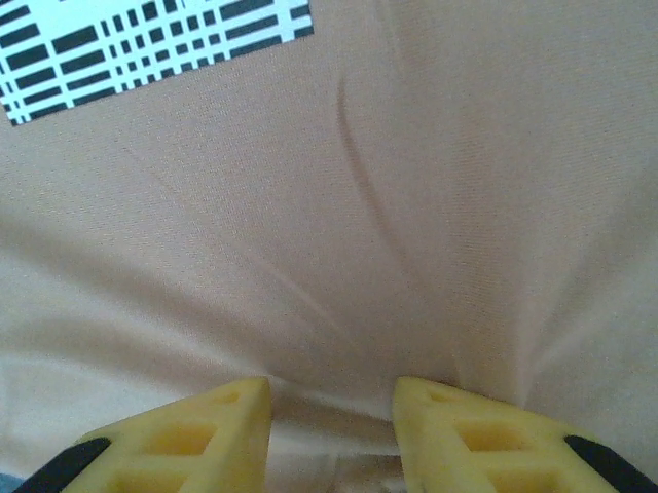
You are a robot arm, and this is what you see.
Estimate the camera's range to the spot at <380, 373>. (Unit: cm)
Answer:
about 9.0 centimeters
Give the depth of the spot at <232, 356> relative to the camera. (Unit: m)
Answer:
about 0.100 meters
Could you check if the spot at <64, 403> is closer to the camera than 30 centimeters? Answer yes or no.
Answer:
yes
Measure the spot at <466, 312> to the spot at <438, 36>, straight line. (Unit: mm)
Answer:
about 50 millimeters
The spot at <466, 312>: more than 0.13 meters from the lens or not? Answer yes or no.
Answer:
no
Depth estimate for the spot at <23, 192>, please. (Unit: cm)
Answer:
about 10.0 centimeters
